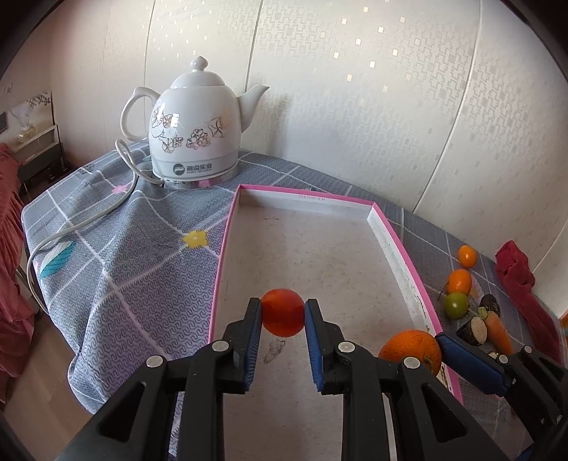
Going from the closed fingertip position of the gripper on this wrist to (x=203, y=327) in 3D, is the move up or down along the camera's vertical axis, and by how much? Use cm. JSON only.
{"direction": "down", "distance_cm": 2.8}

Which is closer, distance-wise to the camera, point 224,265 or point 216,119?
point 224,265

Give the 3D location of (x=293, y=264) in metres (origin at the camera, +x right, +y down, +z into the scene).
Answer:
(0.011, 0.017, 0.218)

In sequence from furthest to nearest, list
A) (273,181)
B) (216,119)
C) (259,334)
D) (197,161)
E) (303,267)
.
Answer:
(273,181), (197,161), (216,119), (303,267), (259,334)

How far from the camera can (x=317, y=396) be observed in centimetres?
12.9

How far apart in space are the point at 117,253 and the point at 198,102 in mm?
211

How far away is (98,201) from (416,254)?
0.48 metres

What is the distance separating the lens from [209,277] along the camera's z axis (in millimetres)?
189

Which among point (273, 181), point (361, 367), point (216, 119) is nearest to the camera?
point (361, 367)

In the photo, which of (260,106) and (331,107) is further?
(260,106)

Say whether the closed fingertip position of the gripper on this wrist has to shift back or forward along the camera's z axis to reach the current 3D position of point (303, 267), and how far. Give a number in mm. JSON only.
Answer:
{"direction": "forward", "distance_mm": 87}

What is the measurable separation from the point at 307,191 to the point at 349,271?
0.11 m

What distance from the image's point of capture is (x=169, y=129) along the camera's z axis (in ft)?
0.75

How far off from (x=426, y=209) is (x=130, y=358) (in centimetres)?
47.6

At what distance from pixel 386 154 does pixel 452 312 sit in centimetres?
27.9

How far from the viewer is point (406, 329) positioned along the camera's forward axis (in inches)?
7.03

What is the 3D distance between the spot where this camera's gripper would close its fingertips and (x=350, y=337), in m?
0.08

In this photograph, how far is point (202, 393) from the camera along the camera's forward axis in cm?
5.3

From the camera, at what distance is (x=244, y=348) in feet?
0.25

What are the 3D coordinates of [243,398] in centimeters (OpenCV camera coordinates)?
(-2.6, 10.3, 12.1)

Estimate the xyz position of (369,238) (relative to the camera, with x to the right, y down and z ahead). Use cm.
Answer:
(11.3, -1.1, 26.8)

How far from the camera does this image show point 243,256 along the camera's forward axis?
214mm

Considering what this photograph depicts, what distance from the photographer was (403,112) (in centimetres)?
27.0

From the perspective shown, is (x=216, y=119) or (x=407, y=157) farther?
(x=407, y=157)

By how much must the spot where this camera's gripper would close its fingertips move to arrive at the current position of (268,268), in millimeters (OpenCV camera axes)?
(-13, -15, 78)

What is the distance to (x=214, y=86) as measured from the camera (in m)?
0.23

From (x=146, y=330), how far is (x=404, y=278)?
0.25m
